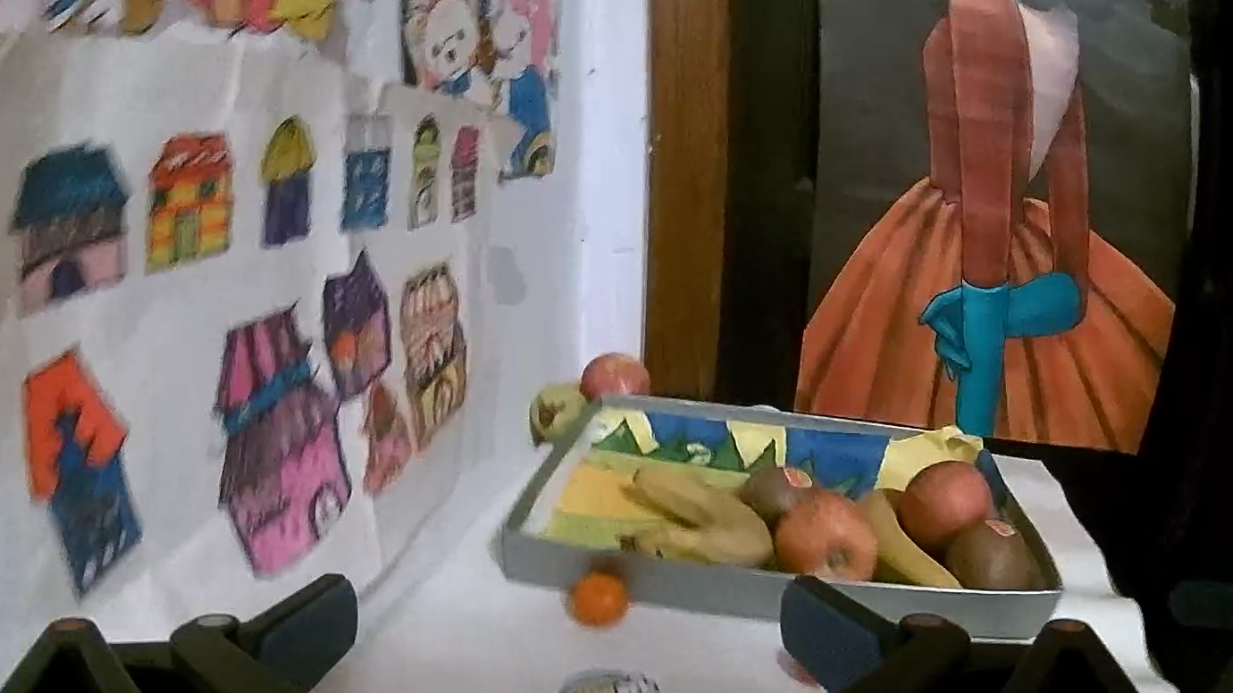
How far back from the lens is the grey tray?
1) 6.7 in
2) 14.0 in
2)
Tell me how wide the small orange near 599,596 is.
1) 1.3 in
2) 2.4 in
1)
